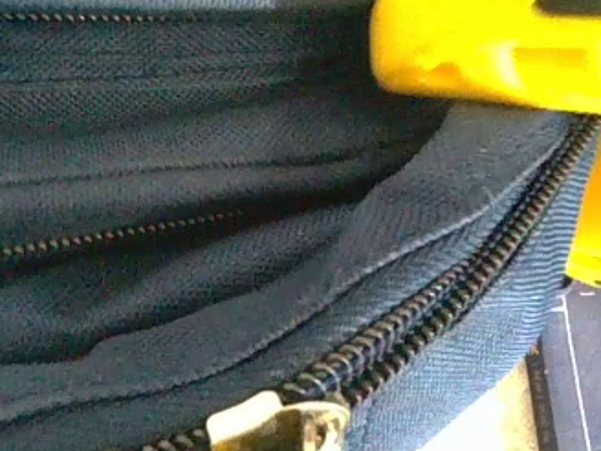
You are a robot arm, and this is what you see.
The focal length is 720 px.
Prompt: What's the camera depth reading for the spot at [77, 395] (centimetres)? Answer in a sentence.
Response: Looking through the camera, the spot at [77, 395] is about 7.0 centimeters away.

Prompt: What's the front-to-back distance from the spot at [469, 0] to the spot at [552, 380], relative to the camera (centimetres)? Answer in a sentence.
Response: The range offset of the spot at [552, 380] beyond the spot at [469, 0] is 11.2 centimeters.

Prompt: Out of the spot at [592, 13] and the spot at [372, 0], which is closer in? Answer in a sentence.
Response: Of the spot at [592, 13] and the spot at [372, 0], the one in front from the camera's view is the spot at [592, 13].

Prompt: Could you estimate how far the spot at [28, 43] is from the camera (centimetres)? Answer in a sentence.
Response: The distance from the camera to the spot at [28, 43] comes out to 9.7 centimeters.

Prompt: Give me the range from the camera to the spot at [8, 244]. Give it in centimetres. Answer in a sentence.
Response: Along the camera's viewing axis, the spot at [8, 244] is 9.3 centimeters out.

